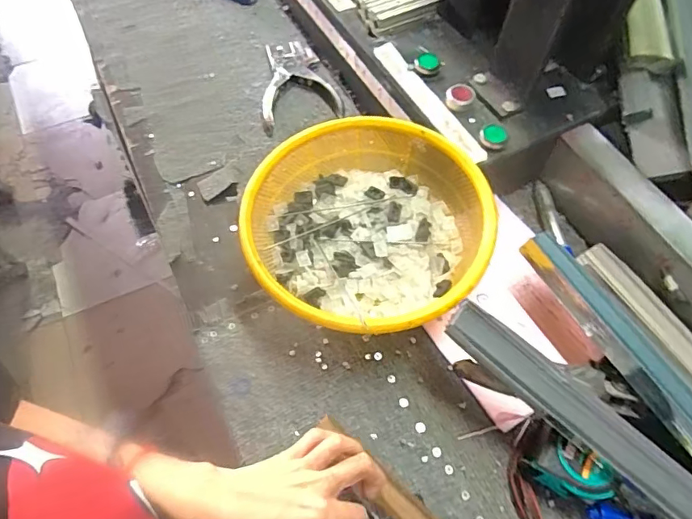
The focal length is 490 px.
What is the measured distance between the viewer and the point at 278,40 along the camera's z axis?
69.0 cm

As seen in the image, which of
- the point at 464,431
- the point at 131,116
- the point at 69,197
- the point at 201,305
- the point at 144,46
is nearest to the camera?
the point at 464,431

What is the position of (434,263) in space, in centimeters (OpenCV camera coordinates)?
(8.7, 0.4, 49.0)

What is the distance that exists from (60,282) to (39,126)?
0.634m

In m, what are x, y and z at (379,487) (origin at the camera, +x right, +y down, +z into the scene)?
(0.025, 0.175, 0.376)

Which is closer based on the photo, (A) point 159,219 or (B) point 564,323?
(B) point 564,323

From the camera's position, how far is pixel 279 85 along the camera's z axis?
0.630m

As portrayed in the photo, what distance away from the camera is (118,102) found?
619mm

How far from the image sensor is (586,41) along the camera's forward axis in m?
0.485

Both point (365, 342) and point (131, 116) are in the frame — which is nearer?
point (365, 342)

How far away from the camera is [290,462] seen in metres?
0.369

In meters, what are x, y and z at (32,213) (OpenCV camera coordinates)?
(-1.040, -0.152, 1.576)

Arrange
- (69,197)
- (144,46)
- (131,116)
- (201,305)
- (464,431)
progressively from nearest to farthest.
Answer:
(464,431) → (201,305) → (131,116) → (144,46) → (69,197)

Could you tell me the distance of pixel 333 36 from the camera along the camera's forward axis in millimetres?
638

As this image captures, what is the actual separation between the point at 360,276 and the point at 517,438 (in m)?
0.203

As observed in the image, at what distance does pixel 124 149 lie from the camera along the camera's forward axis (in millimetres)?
591

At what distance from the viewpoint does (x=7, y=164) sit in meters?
1.619

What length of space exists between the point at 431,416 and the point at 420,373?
0.040 meters

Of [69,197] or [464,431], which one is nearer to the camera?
[464,431]

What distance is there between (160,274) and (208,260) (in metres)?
1.088

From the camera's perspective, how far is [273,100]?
2.043 ft

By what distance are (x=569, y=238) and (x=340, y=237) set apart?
0.838ft

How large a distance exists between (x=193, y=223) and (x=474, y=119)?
1.061ft
